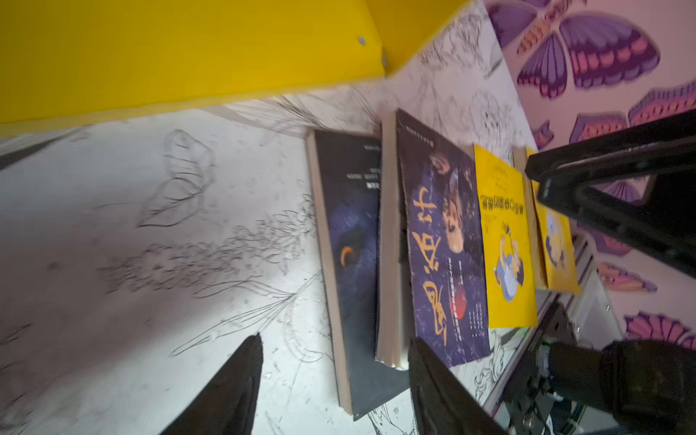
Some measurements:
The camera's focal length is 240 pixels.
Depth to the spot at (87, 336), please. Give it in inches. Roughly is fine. Roughly 5 inches.
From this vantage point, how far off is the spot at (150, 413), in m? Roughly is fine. Approximately 0.14 metres.
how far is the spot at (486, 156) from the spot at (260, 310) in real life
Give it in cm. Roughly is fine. Straight line: 33 centimetres.
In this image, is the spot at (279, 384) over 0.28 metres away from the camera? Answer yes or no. no
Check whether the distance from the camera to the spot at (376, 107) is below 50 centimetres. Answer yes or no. yes
